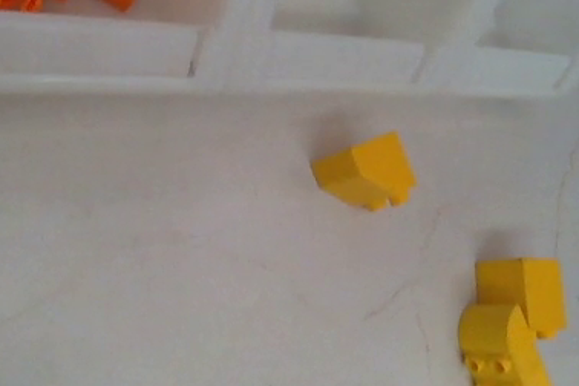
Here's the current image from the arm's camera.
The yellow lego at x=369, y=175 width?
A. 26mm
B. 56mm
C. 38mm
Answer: C.
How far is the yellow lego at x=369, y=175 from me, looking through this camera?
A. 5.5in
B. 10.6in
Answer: B.
